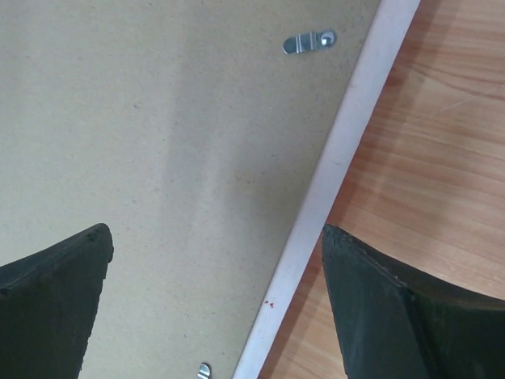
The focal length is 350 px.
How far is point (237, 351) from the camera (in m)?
0.23
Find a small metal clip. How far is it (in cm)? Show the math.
Location: (311, 40)
Opposite edges: (282, 46), (336, 37)
Span in the image = sqrt((336 - 282)^2 + (46 - 37)^2) = 55 px
Real span ≈ 2.6 cm
Depth = focal length * real span / span in the image = 350 * 2.6 / 55 = 16.5 cm
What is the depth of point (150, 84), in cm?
21.4
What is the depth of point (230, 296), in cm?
22.4
